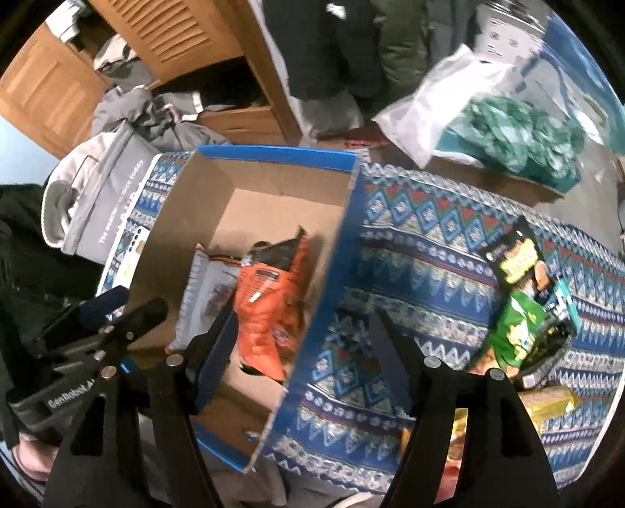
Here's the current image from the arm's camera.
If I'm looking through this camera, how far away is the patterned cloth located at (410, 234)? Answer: about 26.2 centimeters
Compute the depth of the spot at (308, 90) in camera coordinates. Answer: about 41.4 centimeters
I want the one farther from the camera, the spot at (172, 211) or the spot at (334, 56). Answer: the spot at (334, 56)
